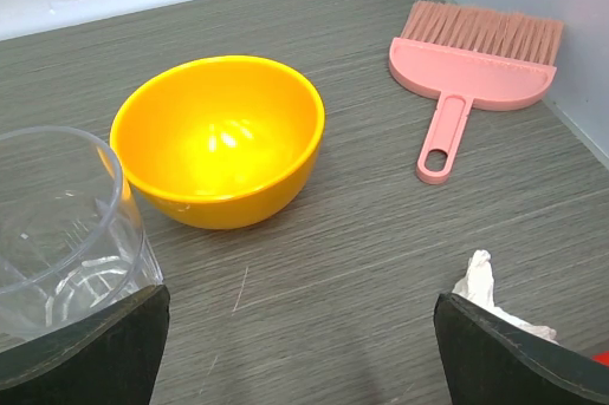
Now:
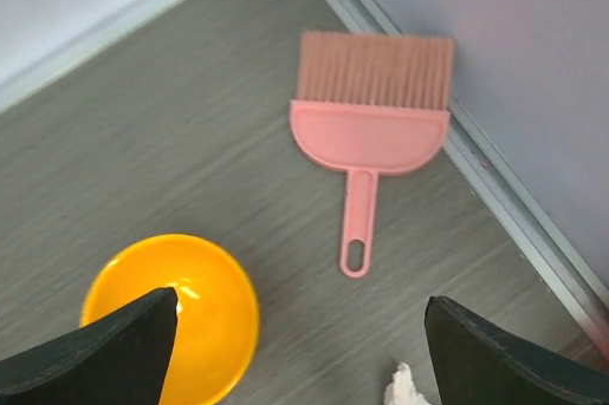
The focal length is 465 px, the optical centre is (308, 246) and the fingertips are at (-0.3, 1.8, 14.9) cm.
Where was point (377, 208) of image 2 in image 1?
[467, 130]
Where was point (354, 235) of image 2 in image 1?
[437, 145]
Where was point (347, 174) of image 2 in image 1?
[438, 97]
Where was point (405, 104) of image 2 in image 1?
[509, 56]
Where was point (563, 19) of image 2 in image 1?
out of view
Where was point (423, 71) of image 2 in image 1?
[531, 37]
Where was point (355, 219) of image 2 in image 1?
[440, 132]
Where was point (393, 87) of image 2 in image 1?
[498, 43]
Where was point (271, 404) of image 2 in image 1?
[297, 286]
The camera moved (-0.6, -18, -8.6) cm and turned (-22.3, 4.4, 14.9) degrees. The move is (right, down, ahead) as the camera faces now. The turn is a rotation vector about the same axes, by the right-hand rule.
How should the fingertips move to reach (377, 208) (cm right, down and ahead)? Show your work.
In image 1: (467, 130)
Lens distortion: small
With the camera's turn undone = (467, 130) rotated by (22.3, -4.4, -14.9) degrees = (390, -132)
Disparity in y = -132 − 208 = -340 px
Pixels from centre = -132 − 246 = -378 px
Depth = (focal length × move down − pixels from centre × move ahead) ÷ disparity = (465 × (-18) − (-378) × (-8.6)) ÷ (-340) = (-8370 − 3250.8) ÷ (-340) = -11620.8 ÷ (-340) = 34.2 cm
Right of the camera = (x − centre x) × depth ÷ focal length = (377 − 308) × 34.2 ÷ 465 = 5.1 cm
Down from the camera = (y − centre y) × depth ÷ focal length = (208 − 246) × 34.2 ÷ 465 = -2.8 cm
Offset = (right, down, depth) − fingertips = (5.1, -2.8, 34.2) − (-0.3, 1.8, 14.9) = (5.4, -4.6, 19.3) cm
Is that point where the fingertips would close? no
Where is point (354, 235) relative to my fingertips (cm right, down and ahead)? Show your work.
In image 1: (437, 145)
Lens distortion: small
With the camera's turn undone = (437, 145) rotated by (22.3, -4.4, -14.9) degrees = (359, -102)
Disparity in y = -102 − 235 = -337 px
Pixels from centre = -102 − 246 = -348 px
Depth = (focal length × move down − pixels from centre × move ahead) ÷ disparity = (465 × (-18) − (-348) × (-8.6)) ÷ (-337) = (-8370 − 2992.8) ÷ (-337) = -11362.8 ÷ (-337) = 33.7 cm
Right of the camera = (x − centre x) × depth ÷ focal length = (354 − 308) × 33.7 ÷ 465 = 3.3 cm
Down from the camera = (y − centre y) × depth ÷ focal length = (235 − 246) × 33.7 ÷ 465 = -0.8 cm
Offset = (right, down, depth) − fingertips = (3.3, -0.8, 33.7) − (-0.3, 1.8, 14.9) = (3.6, -2.6, 18.8) cm
Is that point where the fingertips would close? no
